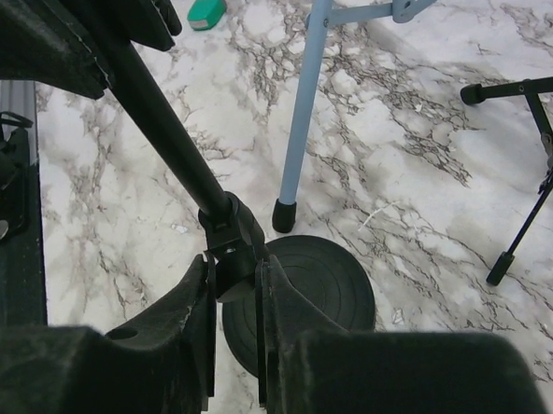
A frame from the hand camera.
Reading the scene right to left like a line of text, which comes first, the black pole @ <165, 120> or the light-blue rack leg @ <300, 112>?
A: the light-blue rack leg
B: the black pole
=> A
To help someone find the black pole @ <165, 120>, should I tell them to look left of the light-blue rack leg @ <300, 112> in the image?
A: yes
B: no
=> A
